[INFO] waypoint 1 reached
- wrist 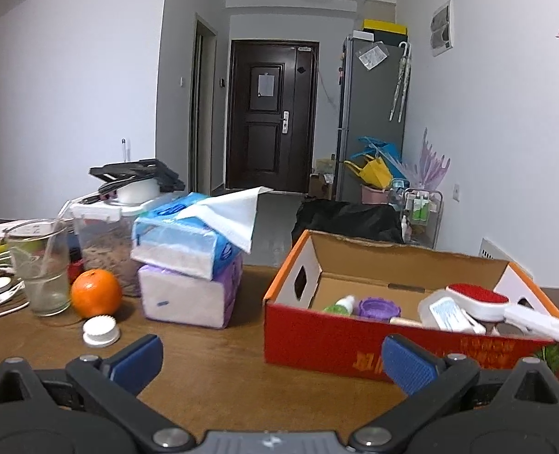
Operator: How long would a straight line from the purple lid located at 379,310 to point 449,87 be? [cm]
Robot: 195.1
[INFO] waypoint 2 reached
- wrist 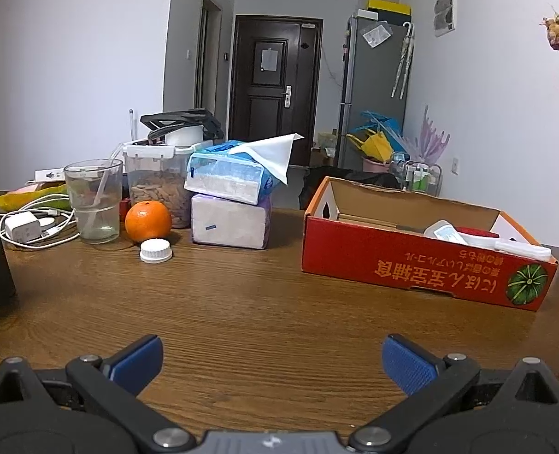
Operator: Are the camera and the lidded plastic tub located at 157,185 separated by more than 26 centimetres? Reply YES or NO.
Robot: YES
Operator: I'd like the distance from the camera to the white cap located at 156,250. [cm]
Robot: 40.1
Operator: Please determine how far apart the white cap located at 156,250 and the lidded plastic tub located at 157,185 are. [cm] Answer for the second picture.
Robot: 12.7
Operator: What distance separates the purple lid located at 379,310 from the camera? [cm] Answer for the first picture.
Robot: 39.8
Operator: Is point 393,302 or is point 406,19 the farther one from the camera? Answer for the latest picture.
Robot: point 406,19
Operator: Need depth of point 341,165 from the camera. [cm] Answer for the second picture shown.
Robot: 312.6
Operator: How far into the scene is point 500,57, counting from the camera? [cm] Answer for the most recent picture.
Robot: 123.7
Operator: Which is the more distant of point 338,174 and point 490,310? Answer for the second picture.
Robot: point 338,174
